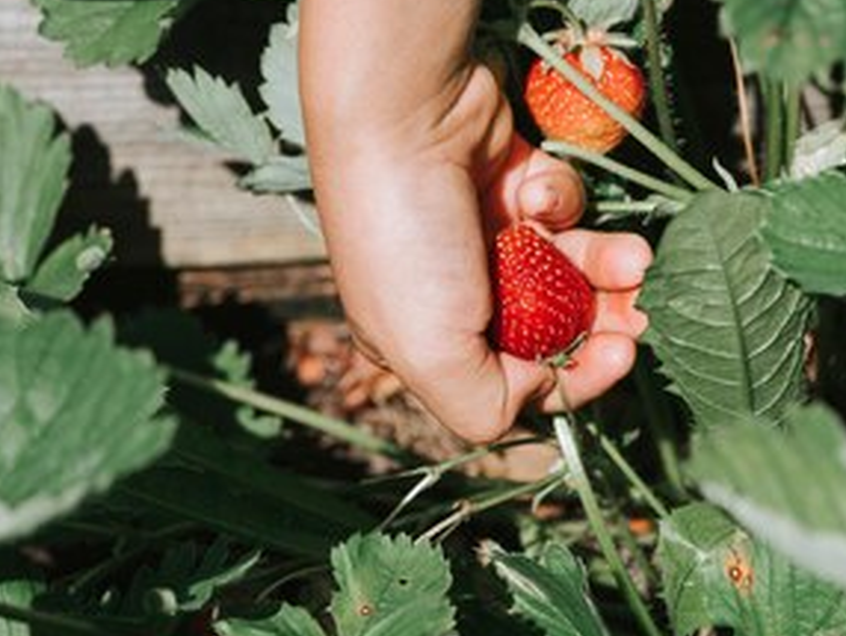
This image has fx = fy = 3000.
Please tell me how long the ripe red strawberry @ (536, 297) is. No need to be exact.
=> about 4 centimeters
How far back from the lens is the ripe red strawberry @ (536, 297)? No need to be exact.
=> about 78 centimeters
6 centimeters: is the ripe red strawberry @ (536, 297) wider than that? Yes or no?
=> no
